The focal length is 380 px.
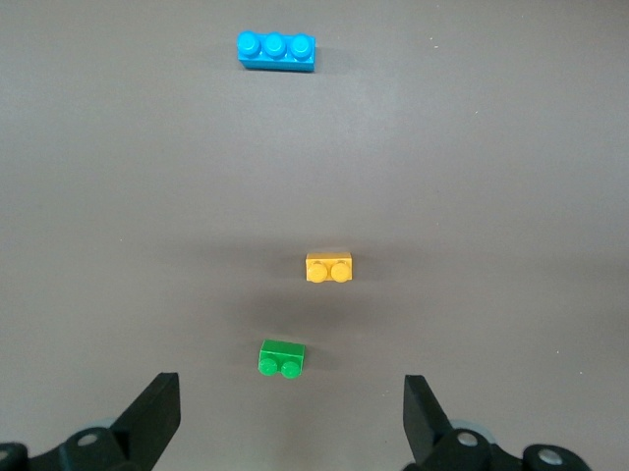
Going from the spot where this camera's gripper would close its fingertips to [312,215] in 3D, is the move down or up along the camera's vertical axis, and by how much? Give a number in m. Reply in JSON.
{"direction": "up", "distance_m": 0.097}

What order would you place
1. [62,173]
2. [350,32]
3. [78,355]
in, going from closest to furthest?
1. [350,32]
2. [62,173]
3. [78,355]

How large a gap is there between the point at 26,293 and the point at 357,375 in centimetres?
51.3

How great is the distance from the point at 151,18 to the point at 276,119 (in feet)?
0.675

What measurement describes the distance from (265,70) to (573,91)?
0.411 metres

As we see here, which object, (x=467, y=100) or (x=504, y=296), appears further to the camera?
(x=504, y=296)

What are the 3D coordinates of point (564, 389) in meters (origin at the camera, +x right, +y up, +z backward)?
(0.384, -0.233, -0.587)

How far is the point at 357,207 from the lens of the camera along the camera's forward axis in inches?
21.09

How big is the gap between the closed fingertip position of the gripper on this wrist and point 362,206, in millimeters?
393

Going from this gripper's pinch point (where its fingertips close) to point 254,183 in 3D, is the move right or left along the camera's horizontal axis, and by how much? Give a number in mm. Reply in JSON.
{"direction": "left", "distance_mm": 78}

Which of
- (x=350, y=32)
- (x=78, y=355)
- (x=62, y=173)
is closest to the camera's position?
(x=350, y=32)

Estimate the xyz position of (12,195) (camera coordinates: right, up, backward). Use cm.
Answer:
(-43.4, 6.3, -53.7)

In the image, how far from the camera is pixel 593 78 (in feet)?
1.643

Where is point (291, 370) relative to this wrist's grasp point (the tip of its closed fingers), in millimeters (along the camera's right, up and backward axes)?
(-26, -118, -359)

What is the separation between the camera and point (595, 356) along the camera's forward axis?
57.6 centimetres

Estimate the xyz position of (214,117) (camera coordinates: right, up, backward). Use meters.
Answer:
(-0.139, 0.166, -0.515)

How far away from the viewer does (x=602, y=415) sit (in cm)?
59.5

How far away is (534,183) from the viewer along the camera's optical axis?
1.730 ft

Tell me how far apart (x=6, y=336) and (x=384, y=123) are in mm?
647

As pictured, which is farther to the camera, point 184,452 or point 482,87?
point 184,452

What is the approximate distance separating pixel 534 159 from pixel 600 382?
0.365 meters

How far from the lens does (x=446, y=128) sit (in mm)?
514

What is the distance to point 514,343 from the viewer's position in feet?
1.879

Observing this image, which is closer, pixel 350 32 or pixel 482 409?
pixel 350 32

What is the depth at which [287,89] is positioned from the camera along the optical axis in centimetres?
50.8

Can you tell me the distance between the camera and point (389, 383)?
58.7 cm

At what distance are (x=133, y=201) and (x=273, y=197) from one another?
200 mm
